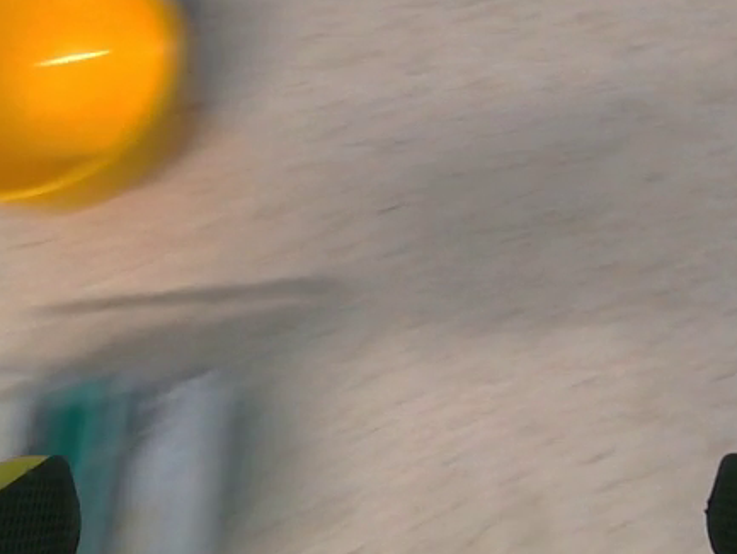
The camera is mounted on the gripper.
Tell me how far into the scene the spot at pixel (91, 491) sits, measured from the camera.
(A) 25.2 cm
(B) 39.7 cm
A
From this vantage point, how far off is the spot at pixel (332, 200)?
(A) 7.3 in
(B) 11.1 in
B
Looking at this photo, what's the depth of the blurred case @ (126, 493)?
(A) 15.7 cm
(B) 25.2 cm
B
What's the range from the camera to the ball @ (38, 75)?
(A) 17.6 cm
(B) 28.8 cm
B
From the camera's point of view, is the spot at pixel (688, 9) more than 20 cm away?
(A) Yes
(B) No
A
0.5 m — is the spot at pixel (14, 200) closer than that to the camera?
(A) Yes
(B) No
A
